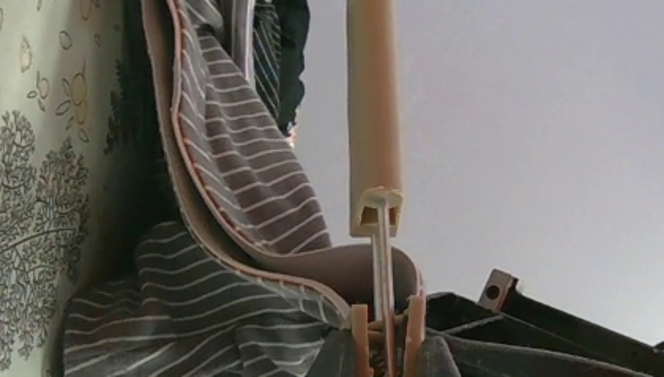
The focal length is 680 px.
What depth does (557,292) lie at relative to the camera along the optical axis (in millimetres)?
904

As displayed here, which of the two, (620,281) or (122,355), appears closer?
(122,355)

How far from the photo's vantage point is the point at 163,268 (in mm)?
255

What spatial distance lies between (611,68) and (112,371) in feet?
2.414

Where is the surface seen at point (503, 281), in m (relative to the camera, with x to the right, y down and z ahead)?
(0.072, 0.039, 0.275)

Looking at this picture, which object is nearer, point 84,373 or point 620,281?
point 84,373

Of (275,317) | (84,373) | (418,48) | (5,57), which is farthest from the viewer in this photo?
(418,48)

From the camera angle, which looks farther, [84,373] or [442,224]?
[442,224]

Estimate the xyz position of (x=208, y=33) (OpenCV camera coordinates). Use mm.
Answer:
(-51, -64, 299)

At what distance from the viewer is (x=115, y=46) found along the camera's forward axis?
244 mm

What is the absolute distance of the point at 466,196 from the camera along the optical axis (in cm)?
86.6

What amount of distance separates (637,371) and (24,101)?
0.211 meters

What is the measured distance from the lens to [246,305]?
250 millimetres

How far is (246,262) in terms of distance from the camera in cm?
21.9

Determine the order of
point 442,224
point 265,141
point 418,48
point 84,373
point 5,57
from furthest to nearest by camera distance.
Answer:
point 442,224, point 418,48, point 265,141, point 84,373, point 5,57

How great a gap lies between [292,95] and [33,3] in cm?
43.8

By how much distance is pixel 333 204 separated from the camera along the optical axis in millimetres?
875

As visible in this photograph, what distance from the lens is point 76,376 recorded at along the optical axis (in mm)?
223

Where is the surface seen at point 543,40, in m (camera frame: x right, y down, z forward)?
(0.251, -0.174, 0.799)

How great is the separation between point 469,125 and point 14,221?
70.6cm

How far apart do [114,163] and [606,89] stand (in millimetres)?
703

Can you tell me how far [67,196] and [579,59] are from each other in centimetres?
71.6

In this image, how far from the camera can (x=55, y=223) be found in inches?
8.16
